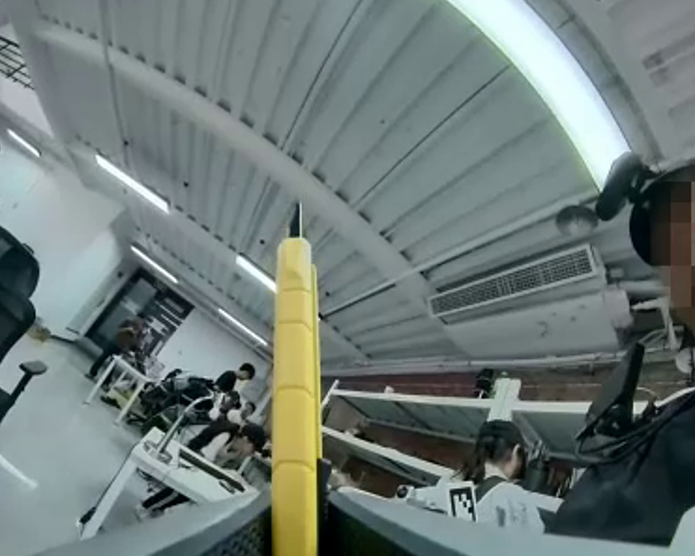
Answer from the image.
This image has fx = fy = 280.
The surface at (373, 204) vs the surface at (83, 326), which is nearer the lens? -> The surface at (373, 204)
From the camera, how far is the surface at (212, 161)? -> 2.68 metres
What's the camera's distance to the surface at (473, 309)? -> 2.14 metres
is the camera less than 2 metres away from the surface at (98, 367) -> No
